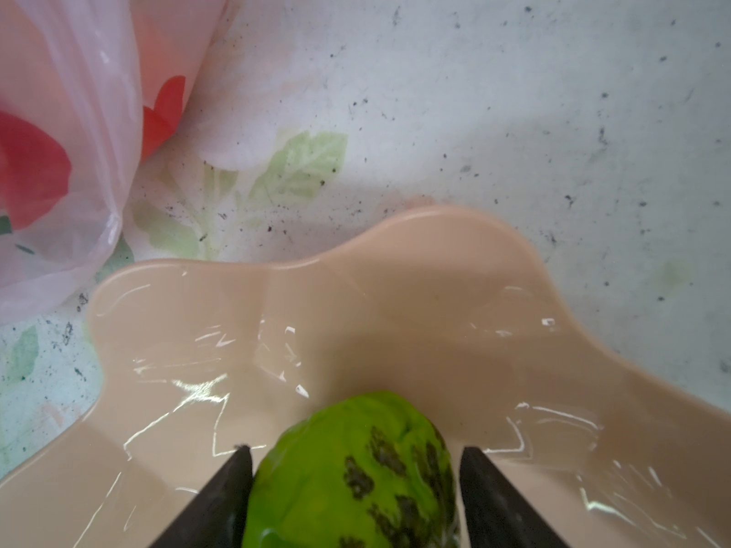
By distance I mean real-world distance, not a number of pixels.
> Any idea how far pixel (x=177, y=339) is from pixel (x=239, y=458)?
4.5cm
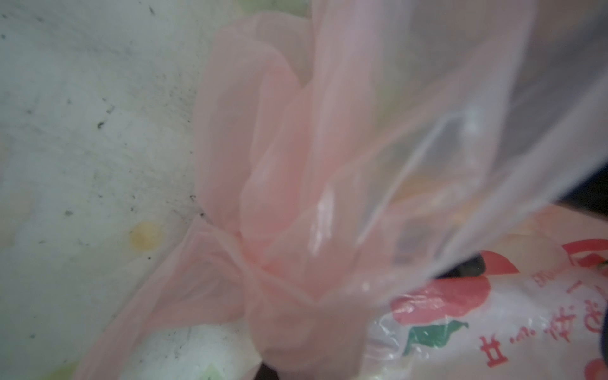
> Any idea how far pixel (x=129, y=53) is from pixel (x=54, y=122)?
4.1cm
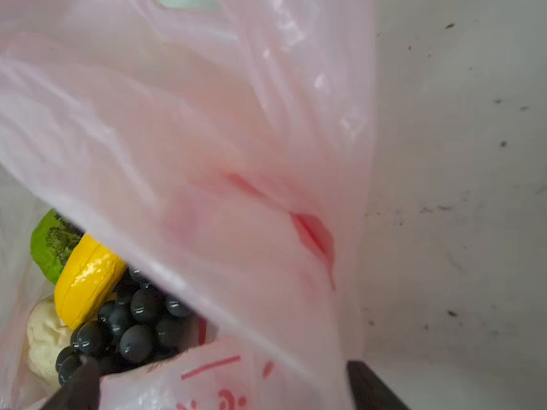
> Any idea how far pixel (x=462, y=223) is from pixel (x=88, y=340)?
19.1cm
